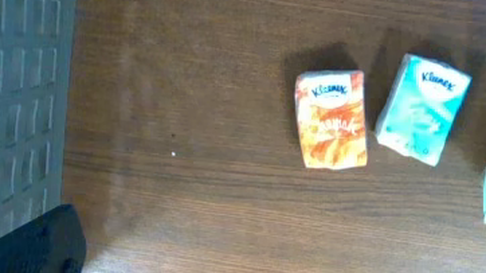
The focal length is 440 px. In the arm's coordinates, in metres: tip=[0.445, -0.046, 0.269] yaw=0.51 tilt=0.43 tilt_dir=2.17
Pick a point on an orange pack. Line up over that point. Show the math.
Orange pack: pixel (329, 90)
Going straight down, the gripper lands at: (313, 107)
Offset right in the picture ≈ 0.013 m
Offset up in the picture ≈ 0.015 m
Picture right, in the arm's axes = (cos(yaw), sin(yaw)) = (cos(0.51), sin(0.51)) = (0.873, 0.488)
Picture up, in the arm's axes = (-sin(yaw), cos(yaw)) = (-0.488, 0.873)
Move = offset right · picture right + offset up · picture up = 0.013 · (0.873, 0.488) + 0.015 · (-0.488, 0.873) = (0.004, 0.019) m
New position = tip + move = (0.445, -0.046) + (0.004, 0.019) = (0.449, -0.027) m
Length of the move = √(0.004² + 0.019²) = 0.019 m
Lined up to begin with (within 0.02 m)? 0.019 < 0.02, so yes
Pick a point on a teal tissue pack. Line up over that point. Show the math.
Teal tissue pack: pixel (430, 86)
Going straight down, the gripper lands at: (313, 107)
Offset right in the picture ≈ 0.090 m
Offset up in the picture ≈ 0.018 m
Picture right, in the arm's axes = (cos(yaw), sin(yaw)) = (cos(0.51), sin(0.51)) = (0.873, 0.488)
Picture up, in the arm's axes = (-sin(yaw), cos(yaw)) = (-0.488, 0.873)
Move = offset right · picture right + offset up · picture up = 0.090 · (0.873, 0.488) + 0.018 · (-0.488, 0.873) = (0.070, 0.060) m
New position = tip + move = (0.445, -0.046) + (0.070, 0.060) = (0.515, 0.014) m
Length of the move = √(0.070² + 0.060²) = 0.092 m
Lined up to begin with (within 0.02 m)? 0.092 ≥ 0.02, so no
